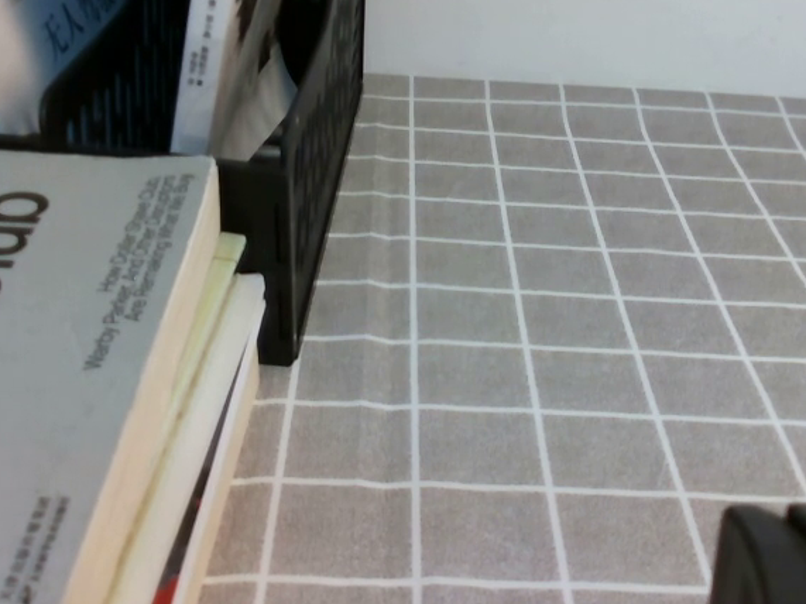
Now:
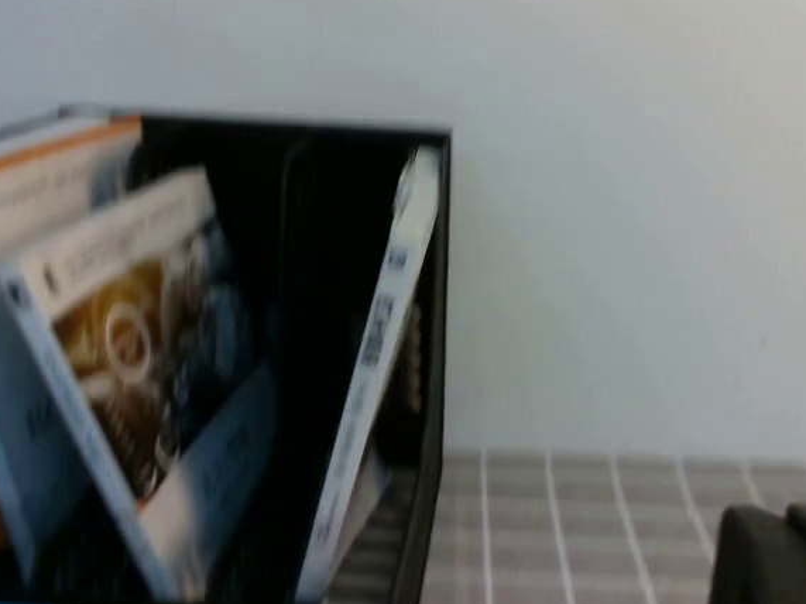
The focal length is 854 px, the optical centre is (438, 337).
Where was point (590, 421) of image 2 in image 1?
[539, 44]
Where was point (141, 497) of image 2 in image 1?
out of view
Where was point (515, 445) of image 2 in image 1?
[450, 74]
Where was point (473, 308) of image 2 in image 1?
out of view
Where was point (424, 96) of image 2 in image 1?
out of view
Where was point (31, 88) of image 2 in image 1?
out of view
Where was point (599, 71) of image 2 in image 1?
out of view
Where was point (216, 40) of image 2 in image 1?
out of view
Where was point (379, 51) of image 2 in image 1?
out of view
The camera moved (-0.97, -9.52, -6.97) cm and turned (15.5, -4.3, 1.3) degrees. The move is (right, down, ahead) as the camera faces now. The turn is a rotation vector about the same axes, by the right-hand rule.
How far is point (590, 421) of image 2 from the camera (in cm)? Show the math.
Same point in image 1: (539, 44)
Lens distortion: small
Without the rotation = (539, 44) rotated by (-15.5, 4.3, -1.3) degrees = (594, 281)
Disparity in y = 281 − 421 = -140 px
Pixels from centre = 281 − 337 = -56 px
Depth = (focal length × move down − pixels from centre × move ahead) / disparity = (854 × (-9.52) − (-56) × (-6.97)) / (-140) = (-8130.08 − 390.32) / (-140) = -8520.4 / (-140) = 60.9 cm
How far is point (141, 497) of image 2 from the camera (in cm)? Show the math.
Same point in image 1: out of view, so can't triangulate
Estimated depth ≈ 39.6 cm
